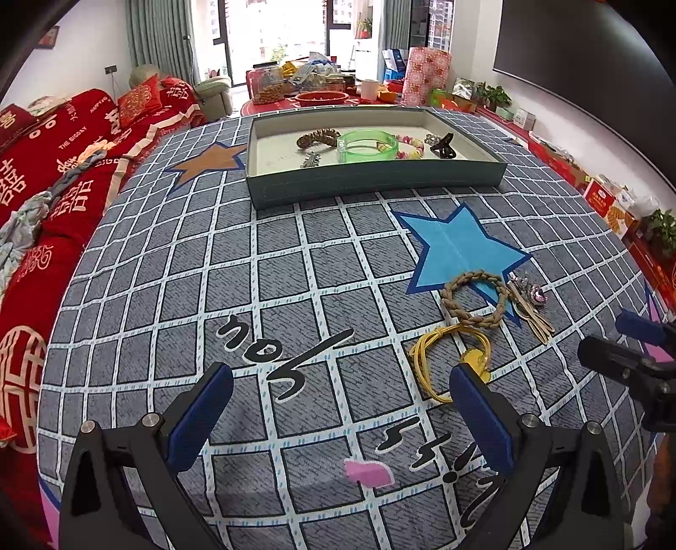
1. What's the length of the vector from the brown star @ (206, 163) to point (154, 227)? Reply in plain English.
Taking depth into account, the brown star @ (206, 163) and point (154, 227) are 13.6 cm apart.
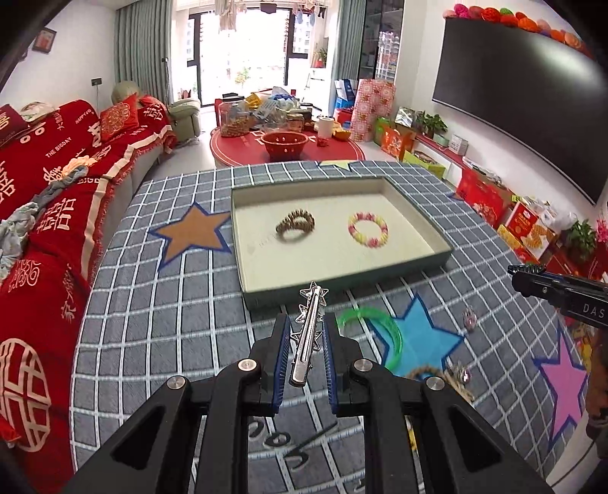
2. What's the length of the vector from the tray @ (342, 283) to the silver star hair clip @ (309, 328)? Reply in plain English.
Taking depth into account, the tray @ (342, 283) and the silver star hair clip @ (309, 328) are 13.3 cm apart.
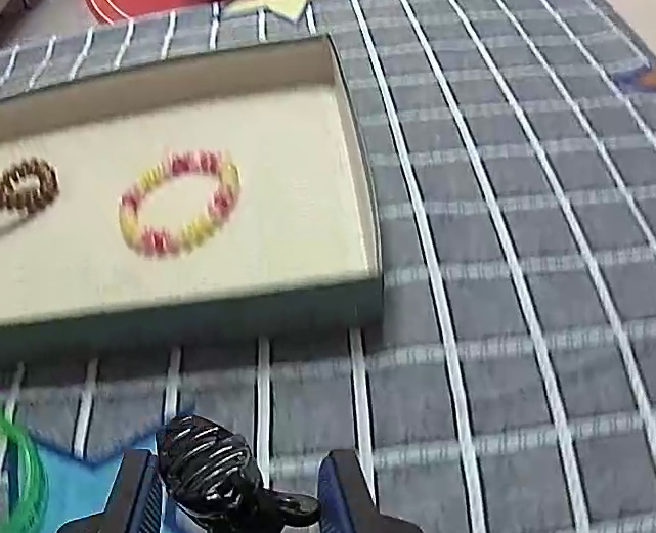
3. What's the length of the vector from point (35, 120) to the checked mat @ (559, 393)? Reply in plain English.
Taking depth into account, point (35, 120) and the checked mat @ (559, 393) are 37.0 cm apart.
